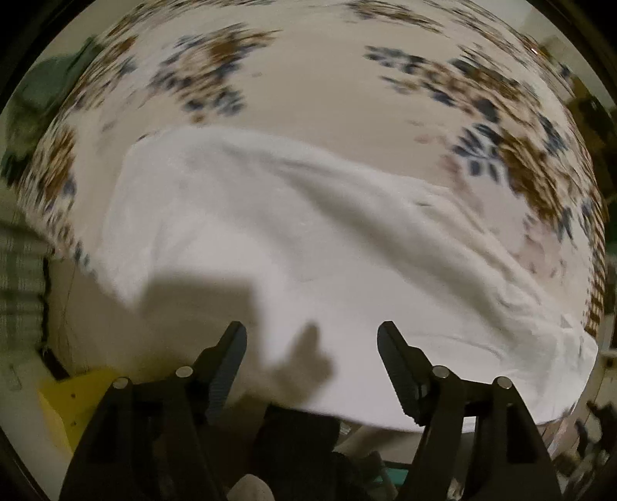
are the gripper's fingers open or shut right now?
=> they're open
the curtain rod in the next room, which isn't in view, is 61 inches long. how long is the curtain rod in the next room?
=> it's 61 inches long.
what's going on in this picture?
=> a black two-fingered gripper is held over a piece of white cloth that's spread out on floral fabric.
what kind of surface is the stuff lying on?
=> it's a cream fabric with a blue and brown floral print.
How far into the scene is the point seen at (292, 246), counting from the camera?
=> 16.5 centimetres
